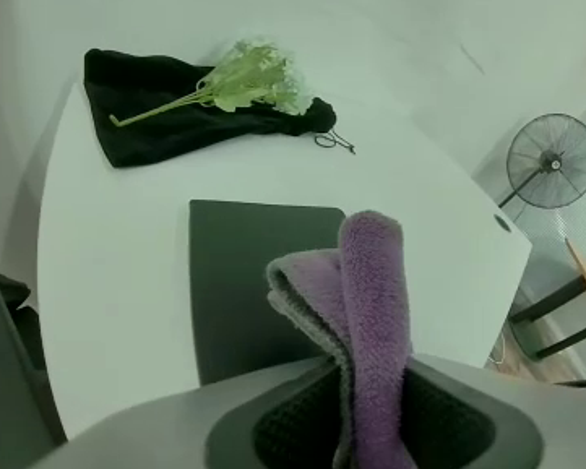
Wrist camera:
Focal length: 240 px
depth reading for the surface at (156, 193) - 21.7 centimeters
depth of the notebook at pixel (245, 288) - 17.5 centimeters
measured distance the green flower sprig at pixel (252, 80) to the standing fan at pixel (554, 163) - 217.5 centimeters
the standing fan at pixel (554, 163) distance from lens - 113.3 centimeters
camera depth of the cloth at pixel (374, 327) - 8.9 centimeters
